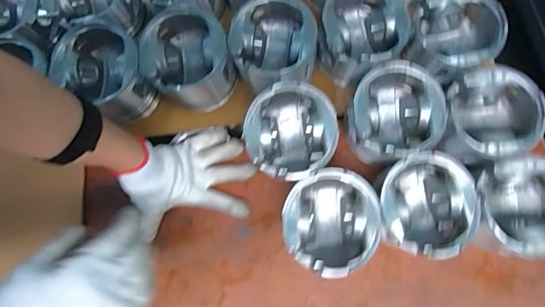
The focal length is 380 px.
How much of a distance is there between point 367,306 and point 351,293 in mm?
25

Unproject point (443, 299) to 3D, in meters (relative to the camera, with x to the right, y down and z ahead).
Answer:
(0.223, 0.189, 0.503)

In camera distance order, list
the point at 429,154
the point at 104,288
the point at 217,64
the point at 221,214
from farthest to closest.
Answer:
1. the point at 221,214
2. the point at 217,64
3. the point at 429,154
4. the point at 104,288

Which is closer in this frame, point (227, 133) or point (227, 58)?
point (227, 58)

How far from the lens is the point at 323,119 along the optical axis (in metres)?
0.442

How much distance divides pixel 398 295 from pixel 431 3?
378 millimetres

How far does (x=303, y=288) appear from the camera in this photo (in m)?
0.507

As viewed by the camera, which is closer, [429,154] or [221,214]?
[429,154]

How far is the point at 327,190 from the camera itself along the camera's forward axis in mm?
479

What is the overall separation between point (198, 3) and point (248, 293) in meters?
0.389

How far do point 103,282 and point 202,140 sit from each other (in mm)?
245

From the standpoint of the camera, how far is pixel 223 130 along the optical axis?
1.808 feet

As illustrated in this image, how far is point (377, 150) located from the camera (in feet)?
1.474

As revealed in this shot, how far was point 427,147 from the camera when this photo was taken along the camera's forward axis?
43.0 centimetres

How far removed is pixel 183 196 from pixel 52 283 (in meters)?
0.198

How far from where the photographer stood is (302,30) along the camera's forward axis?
1.525ft

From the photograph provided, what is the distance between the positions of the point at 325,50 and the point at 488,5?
21.0 centimetres

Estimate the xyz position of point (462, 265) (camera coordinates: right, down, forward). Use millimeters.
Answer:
(252, 147, 507)

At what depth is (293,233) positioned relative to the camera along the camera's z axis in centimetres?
43.6

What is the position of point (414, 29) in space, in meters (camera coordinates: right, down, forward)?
(0.190, -0.165, 0.494)

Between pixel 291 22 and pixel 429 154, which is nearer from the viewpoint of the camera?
pixel 429 154

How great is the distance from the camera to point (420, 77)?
0.445 metres

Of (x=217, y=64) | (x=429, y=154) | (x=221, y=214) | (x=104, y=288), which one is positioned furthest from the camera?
(x=221, y=214)
